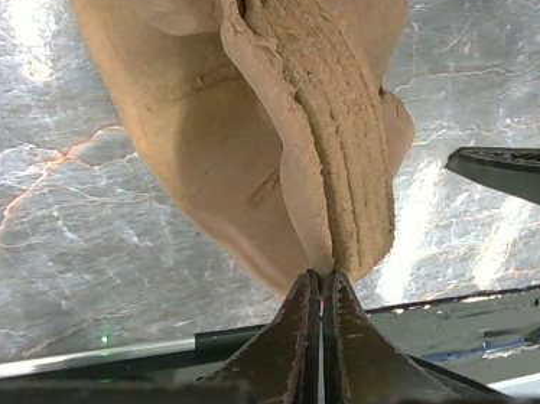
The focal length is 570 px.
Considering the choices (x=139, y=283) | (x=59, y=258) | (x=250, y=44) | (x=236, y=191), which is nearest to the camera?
(x=250, y=44)

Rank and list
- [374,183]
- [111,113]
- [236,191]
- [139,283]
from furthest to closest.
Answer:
1. [139,283]
2. [111,113]
3. [236,191]
4. [374,183]

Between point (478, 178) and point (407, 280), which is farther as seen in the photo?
point (407, 280)

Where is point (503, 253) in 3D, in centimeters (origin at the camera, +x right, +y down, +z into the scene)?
(14.2, 3.1, 33.2)

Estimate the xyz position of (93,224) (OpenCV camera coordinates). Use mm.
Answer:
(-74, 10, 247)

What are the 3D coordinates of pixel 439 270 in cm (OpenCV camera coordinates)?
(10.1, 4.1, 32.8)

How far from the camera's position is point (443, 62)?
9.11 inches

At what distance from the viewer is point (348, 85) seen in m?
0.119

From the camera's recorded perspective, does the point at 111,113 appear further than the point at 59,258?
No

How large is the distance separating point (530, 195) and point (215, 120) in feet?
0.333

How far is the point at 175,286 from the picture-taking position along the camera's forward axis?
285mm

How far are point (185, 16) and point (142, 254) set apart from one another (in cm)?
15.6

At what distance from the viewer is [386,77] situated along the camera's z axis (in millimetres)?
230

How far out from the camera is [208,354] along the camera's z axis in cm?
32.3

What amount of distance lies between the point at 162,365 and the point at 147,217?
0.344 feet

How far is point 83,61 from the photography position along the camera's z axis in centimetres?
19.9

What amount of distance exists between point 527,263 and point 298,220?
26.6 centimetres

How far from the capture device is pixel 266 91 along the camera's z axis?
0.113m

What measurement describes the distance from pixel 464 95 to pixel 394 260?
0.345 ft

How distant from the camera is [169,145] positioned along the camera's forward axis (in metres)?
0.173

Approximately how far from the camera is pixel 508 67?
9.45 inches

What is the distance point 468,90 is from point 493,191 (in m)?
0.073
